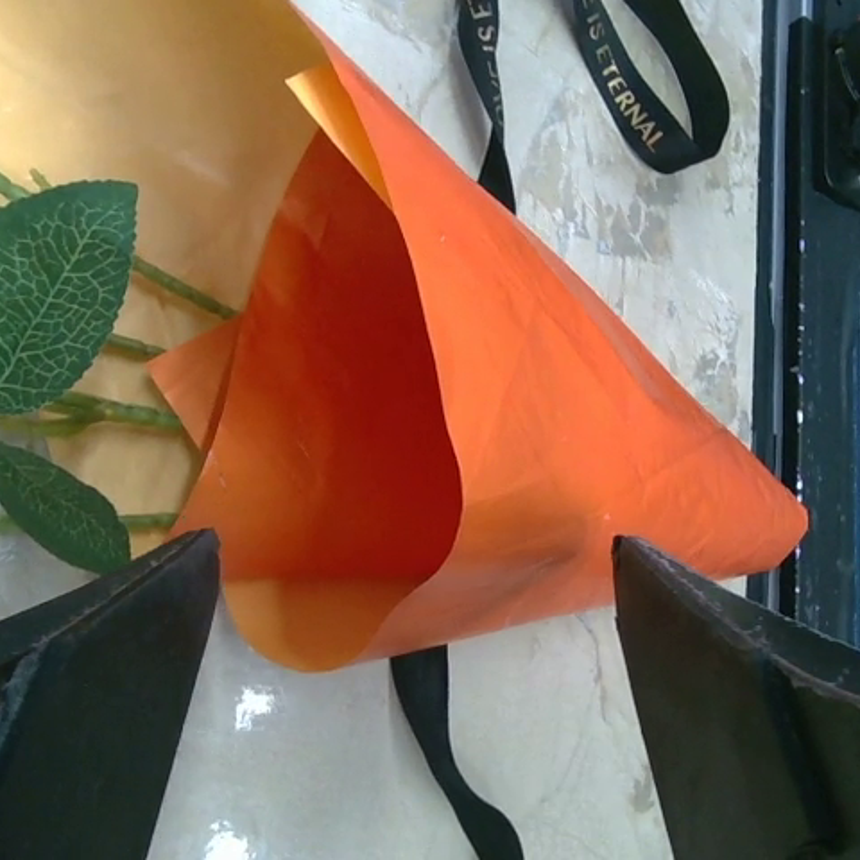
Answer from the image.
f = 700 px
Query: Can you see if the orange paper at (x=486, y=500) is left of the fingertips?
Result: nope
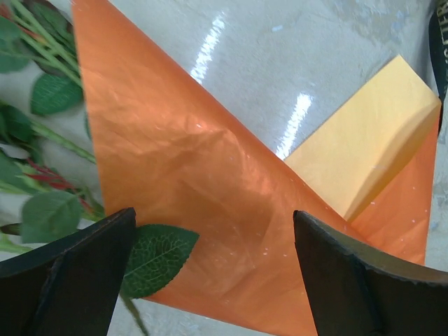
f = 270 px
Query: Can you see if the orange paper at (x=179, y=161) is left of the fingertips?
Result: yep
